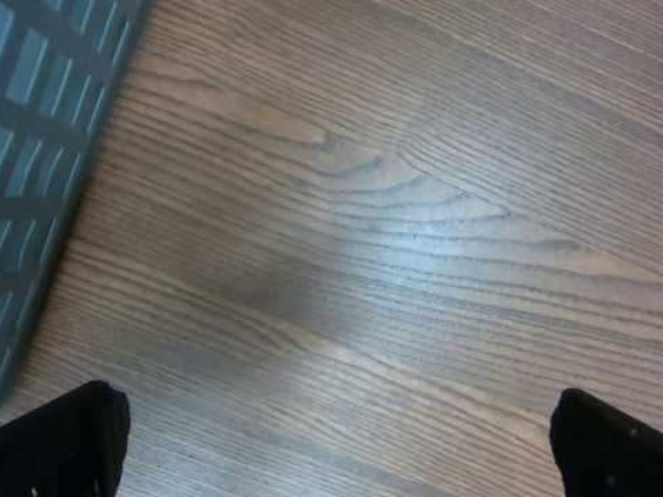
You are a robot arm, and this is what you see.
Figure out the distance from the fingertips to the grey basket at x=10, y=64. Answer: 155 mm
